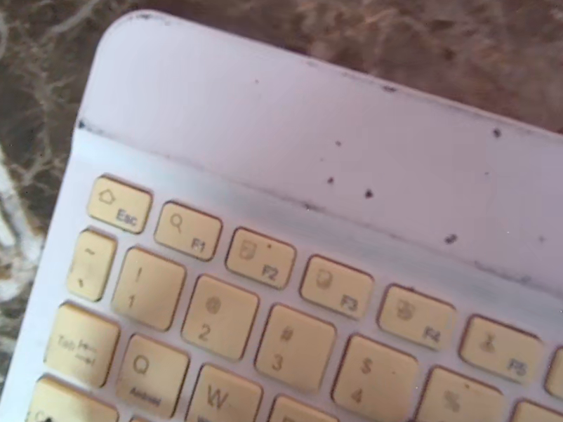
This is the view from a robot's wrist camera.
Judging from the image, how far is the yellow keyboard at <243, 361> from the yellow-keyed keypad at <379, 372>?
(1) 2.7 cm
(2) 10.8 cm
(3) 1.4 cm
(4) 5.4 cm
(1)
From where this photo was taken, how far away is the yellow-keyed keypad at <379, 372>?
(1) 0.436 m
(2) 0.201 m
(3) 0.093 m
(3)
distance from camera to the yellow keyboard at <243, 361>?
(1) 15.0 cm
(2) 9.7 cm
(2)
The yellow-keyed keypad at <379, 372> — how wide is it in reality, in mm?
15 mm
